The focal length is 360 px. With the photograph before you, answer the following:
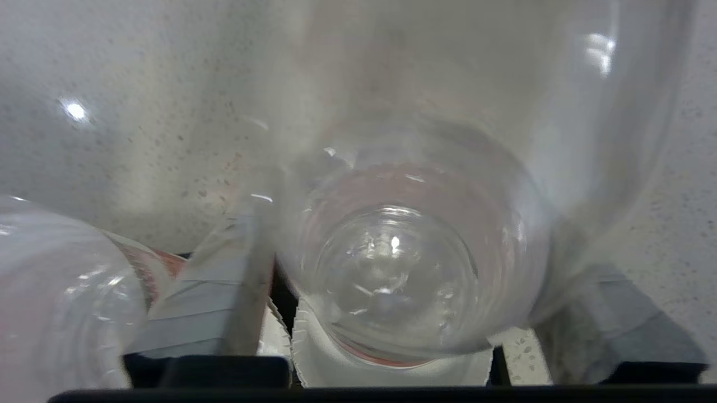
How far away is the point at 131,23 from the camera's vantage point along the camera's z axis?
0.714 feet

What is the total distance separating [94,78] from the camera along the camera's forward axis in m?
0.213

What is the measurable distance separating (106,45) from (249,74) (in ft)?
0.282

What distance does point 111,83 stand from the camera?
0.700 feet

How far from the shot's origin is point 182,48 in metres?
0.218

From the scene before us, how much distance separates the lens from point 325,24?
0.782 feet

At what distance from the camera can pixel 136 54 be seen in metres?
0.216

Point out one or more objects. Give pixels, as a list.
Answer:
- clear bottle (409,269)

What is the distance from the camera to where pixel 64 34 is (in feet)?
0.701

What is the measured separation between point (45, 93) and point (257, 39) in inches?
5.06

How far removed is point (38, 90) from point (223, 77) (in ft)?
0.352

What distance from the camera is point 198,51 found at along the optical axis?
21.8 centimetres

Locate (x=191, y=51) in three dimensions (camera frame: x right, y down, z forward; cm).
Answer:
(-10.4, -9.3, 21.8)

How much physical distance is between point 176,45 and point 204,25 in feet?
0.069

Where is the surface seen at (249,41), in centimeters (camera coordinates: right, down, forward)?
(-7.0, -10.2, 22.3)
